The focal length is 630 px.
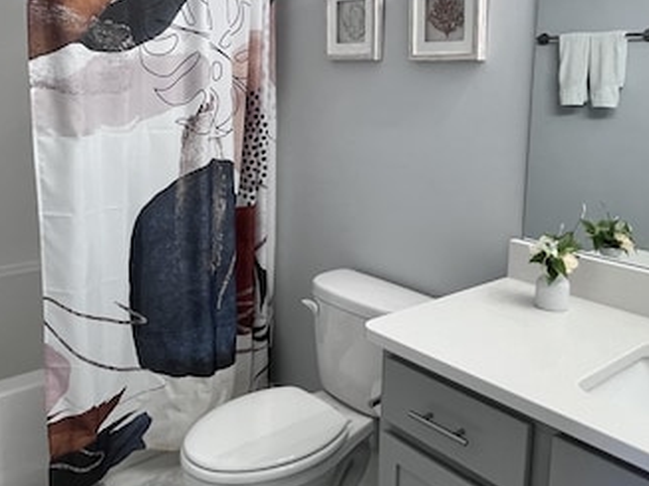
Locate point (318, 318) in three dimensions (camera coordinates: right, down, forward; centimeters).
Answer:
(-2, 23, 202)

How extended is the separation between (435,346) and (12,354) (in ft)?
6.92

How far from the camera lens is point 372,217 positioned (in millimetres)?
2059

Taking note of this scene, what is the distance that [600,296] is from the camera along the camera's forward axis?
1.52m

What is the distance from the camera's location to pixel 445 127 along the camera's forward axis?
1782mm

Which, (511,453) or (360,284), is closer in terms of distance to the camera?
(511,453)

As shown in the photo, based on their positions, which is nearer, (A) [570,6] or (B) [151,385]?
(A) [570,6]

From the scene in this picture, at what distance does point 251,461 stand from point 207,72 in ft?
3.83

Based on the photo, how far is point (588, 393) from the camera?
1104 millimetres

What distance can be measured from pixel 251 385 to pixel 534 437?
1534mm

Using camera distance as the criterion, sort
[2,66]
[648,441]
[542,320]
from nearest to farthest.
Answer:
[648,441], [542,320], [2,66]

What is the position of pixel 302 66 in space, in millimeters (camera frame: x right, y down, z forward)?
(-79, -643, 2210)

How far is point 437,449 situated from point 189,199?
3.87 feet

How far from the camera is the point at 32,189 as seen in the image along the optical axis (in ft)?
8.83

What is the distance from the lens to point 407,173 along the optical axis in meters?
1.92

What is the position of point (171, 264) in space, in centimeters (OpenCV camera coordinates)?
(-50, 6, 208)

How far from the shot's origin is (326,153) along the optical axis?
2.18 m

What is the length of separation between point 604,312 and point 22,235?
229cm

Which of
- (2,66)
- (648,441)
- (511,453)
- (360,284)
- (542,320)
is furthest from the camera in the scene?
(2,66)

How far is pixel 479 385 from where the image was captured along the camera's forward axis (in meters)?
1.13

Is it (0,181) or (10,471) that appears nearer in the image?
(10,471)

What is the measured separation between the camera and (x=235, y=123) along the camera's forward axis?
2129 millimetres

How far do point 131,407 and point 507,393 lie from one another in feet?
4.78
